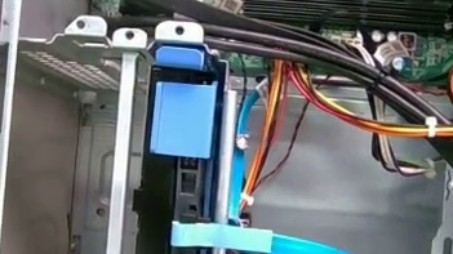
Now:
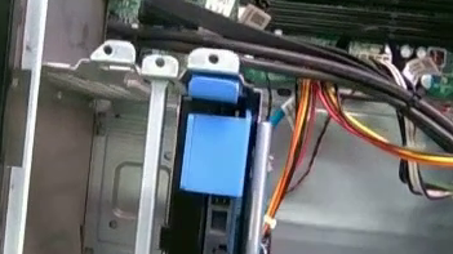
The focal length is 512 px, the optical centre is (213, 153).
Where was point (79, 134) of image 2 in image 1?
[64, 123]
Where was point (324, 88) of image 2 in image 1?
[296, 68]
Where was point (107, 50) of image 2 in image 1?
[80, 25]
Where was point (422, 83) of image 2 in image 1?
[394, 65]
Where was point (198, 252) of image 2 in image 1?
[170, 215]
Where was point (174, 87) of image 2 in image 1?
[145, 59]
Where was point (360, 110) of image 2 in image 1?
[336, 95]
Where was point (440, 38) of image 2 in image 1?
[410, 22]
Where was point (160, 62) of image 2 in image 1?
[130, 35]
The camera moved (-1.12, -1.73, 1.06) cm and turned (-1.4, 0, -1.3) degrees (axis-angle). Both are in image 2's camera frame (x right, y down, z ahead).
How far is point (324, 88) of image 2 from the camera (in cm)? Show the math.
Match in image 1: (296, 68)
Lens distortion: small
Without the rotation = (296, 68) rotated by (1.4, 0, 1.3) degrees = (298, 57)
Parallax in y = 57 − 88 = -31 px
Pixels from centre = 57 − 153 = -96 px
Depth = (focal length × move down − pixels from centre × move ahead) ÷ parallax = (512 × (-1.73) − (-96) × 1.06) ÷ (-31) = (-885.76 − (-101.76)) ÷ (-31) = -784 ÷ (-31) = 25.3 cm
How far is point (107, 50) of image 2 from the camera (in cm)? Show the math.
Match in image 1: (80, 25)
Lens distortion: small
Without the rotation = (80, 25) rotated by (1.4, 0, 1.3) degrees = (82, 9)
Parallax in y = 9 − 50 = -41 px
Pixels from centre = 9 − 153 = -144 px
Depth = (focal length × move down − pixels from centre × move ahead) ÷ parallax = (512 × (-1.73) − (-144) × 1.06) ÷ (-41) = (-885.76 − (-152.64)) ÷ (-41) = -733.12 ÷ (-41) = 17.9 cm
